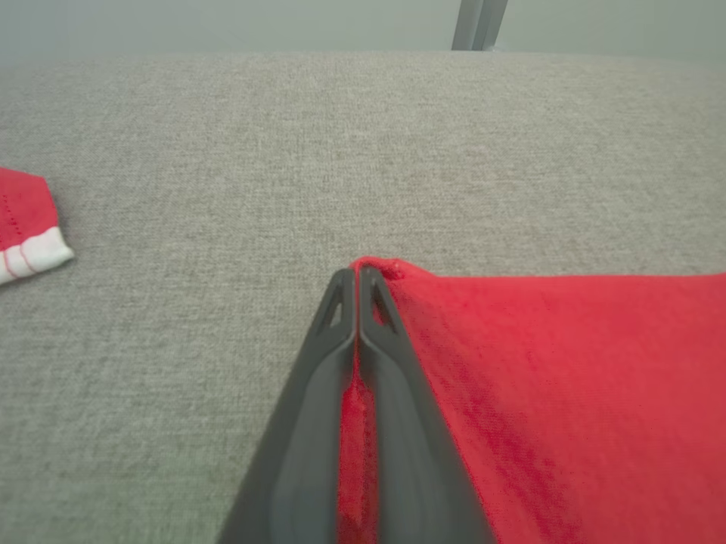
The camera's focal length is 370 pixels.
distant one of the surface at (231, 155), the metal post at pixel (478, 23)	The metal post at pixel (478, 23)
farther one between the surface at (144, 110) and the surface at (614, 241)	The surface at (144, 110)
the surface at (121, 224) z distance from camera	0.119 m
straight-line distance the metal post at pixel (478, 23) to the surface at (508, 184)	0.487 m
depth to the surface at (76, 363)	0.092 m
the surface at (690, 442) camera range	0.089 m
the surface at (508, 184) z distance from camera	0.141 m
